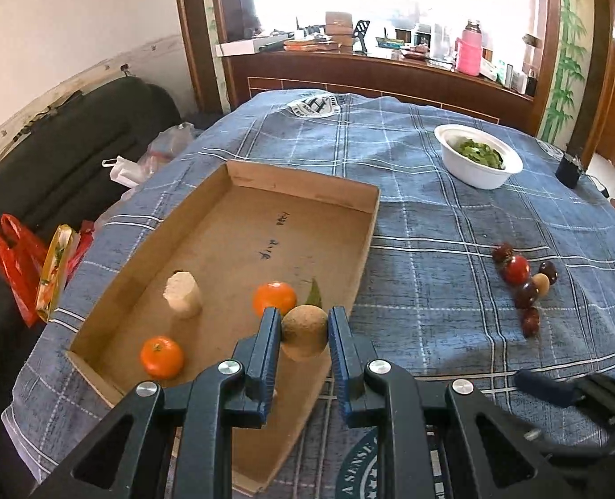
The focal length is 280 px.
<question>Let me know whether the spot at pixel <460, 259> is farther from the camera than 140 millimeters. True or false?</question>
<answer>True.</answer>
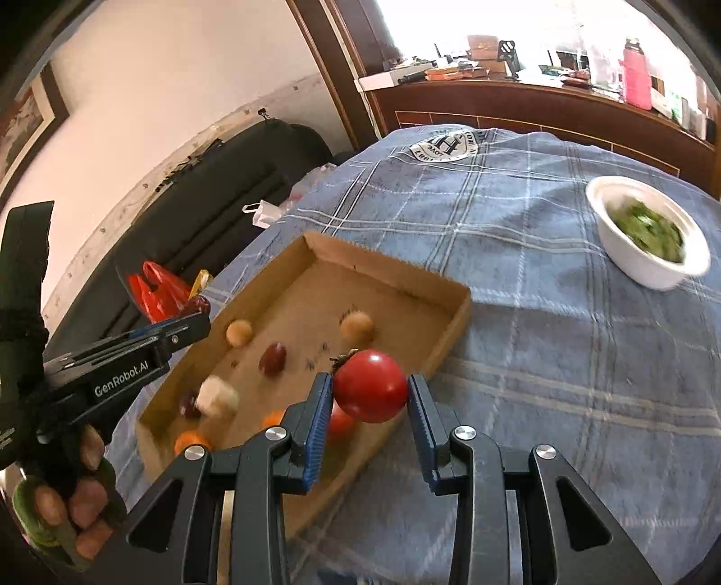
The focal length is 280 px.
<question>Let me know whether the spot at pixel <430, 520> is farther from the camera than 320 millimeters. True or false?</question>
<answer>False.</answer>
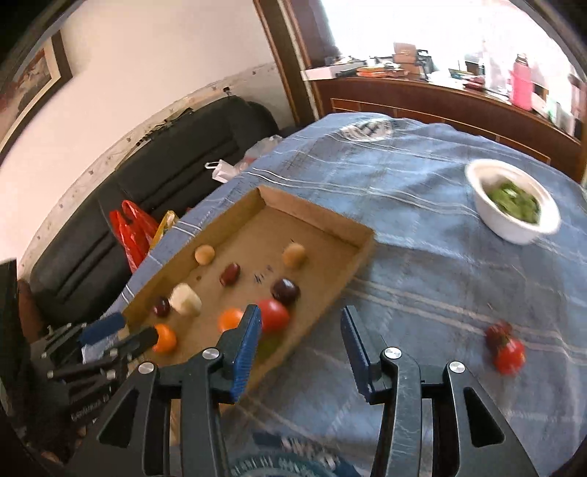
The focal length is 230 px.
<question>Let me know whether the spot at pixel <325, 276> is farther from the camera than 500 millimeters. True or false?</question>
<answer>False.</answer>
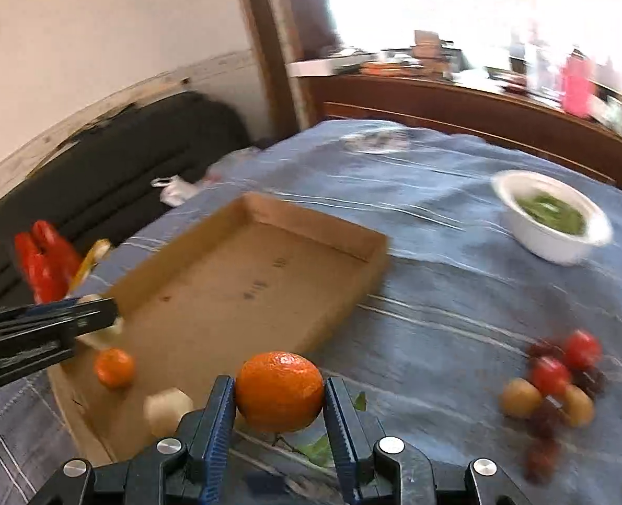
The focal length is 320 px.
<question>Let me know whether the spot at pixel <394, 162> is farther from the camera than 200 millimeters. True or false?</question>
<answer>True.</answer>
